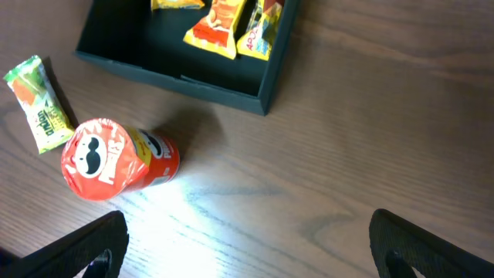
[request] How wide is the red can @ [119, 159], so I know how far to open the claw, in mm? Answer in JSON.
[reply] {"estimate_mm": 64}
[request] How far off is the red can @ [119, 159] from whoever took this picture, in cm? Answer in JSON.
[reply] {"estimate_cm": 21.3}
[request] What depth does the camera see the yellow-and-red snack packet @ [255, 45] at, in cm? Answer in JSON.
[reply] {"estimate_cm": 27.7}
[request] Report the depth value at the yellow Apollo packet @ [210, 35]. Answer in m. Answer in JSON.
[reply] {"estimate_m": 0.288}
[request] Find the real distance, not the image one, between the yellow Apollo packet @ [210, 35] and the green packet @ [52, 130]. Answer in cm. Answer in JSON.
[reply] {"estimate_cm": 23.2}
